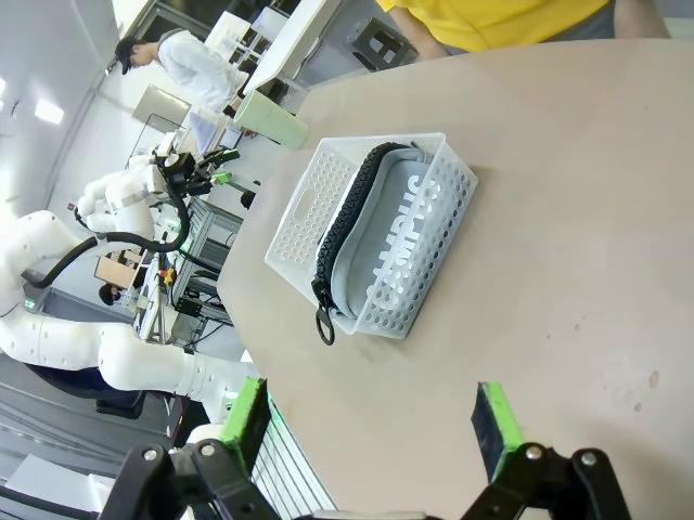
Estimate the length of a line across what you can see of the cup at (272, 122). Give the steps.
True size ~ 7.1 cm
Opposite edges: (266, 136), (280, 107)
Apparent size = sqrt((280 - 266)**2 + (136 - 107)**2) = 32 px
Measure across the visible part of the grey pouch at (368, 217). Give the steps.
True size ~ 21.6 cm
Opposite edges: (317, 327), (403, 145)
Apparent size = sqrt((403 - 317)**2 + (327 - 145)**2) = 201 px
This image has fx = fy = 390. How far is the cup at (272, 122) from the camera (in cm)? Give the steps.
Distance from the camera = focal length * true size / apparent size = 390 * 7.1 / 32 = 86.5 cm
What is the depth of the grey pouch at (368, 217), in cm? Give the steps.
Distance from the camera = focal length * true size / apparent size = 390 * 21.6 / 201 = 41.9 cm
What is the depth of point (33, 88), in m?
2.404
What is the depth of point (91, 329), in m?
0.712
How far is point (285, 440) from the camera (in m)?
0.535
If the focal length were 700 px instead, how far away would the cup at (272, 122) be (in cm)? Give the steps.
Distance from the camera = focal length * true size / apparent size = 700 * 7.1 / 32 = 155.3 cm
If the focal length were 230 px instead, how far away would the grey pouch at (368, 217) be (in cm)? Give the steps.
Distance from the camera = focal length * true size / apparent size = 230 * 21.6 / 201 = 24.7 cm
